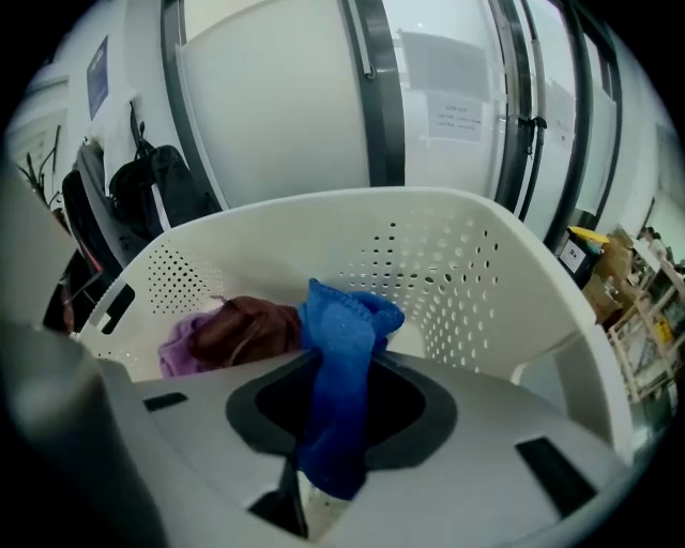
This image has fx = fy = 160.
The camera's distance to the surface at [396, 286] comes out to 13 cm.
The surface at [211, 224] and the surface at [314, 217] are 11 cm apart.
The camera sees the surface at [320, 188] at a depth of 78 cm.
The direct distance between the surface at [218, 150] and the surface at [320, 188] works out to 61 cm.
